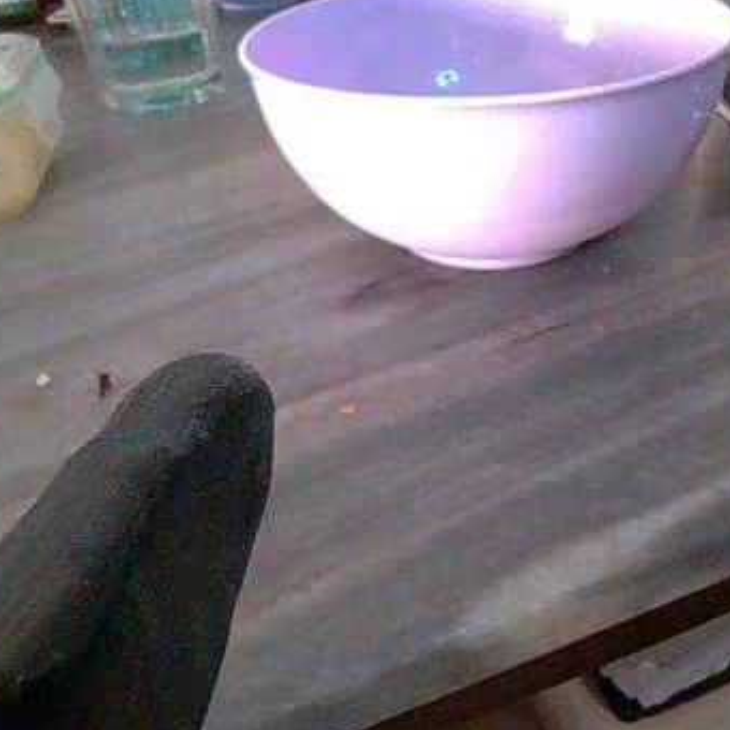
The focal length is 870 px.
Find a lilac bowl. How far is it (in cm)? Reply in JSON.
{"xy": [479, 119], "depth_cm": 19.4}
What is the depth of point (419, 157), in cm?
20.5
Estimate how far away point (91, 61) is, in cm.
39.9
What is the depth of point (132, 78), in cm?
39.8
